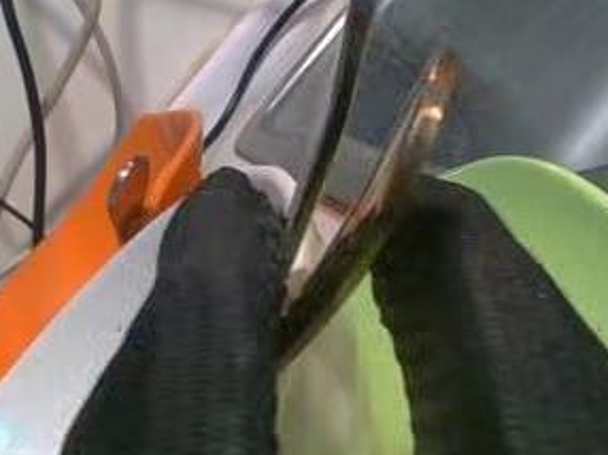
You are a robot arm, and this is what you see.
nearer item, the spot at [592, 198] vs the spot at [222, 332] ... spot at [222, 332]
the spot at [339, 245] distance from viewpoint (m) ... 0.09
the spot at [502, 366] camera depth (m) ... 0.07
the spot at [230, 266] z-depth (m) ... 0.08
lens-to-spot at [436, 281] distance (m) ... 0.08
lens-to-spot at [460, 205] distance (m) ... 0.09
